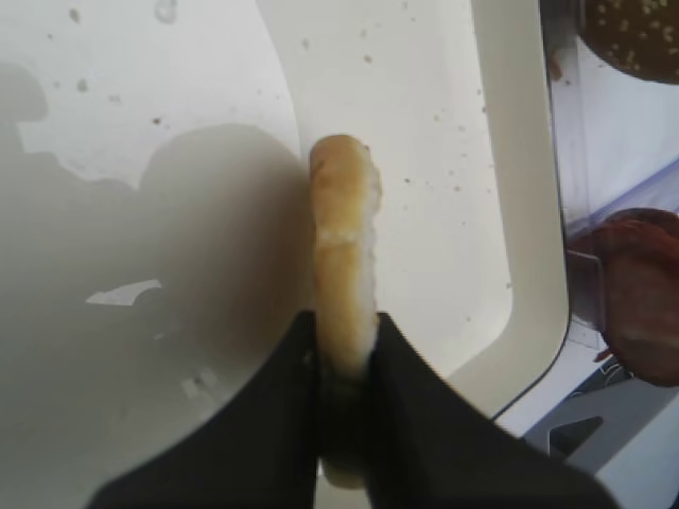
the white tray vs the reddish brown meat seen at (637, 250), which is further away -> The reddish brown meat.
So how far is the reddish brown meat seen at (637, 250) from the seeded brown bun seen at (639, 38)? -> 8.9 cm.
